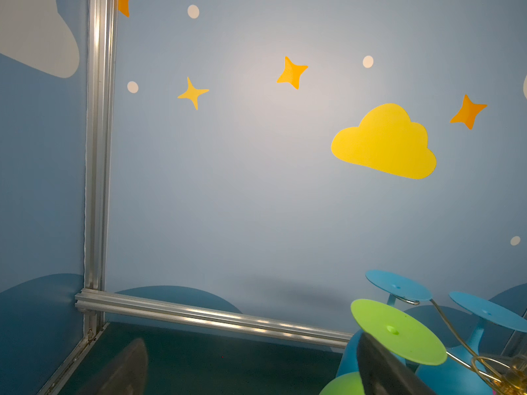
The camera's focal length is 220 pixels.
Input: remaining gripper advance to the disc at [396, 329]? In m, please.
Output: About 0.073m, forward only.
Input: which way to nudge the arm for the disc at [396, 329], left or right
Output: Right, as far as I can tell.
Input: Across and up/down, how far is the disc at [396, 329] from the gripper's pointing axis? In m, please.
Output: Shift 0.132m to the right and 0.082m down.
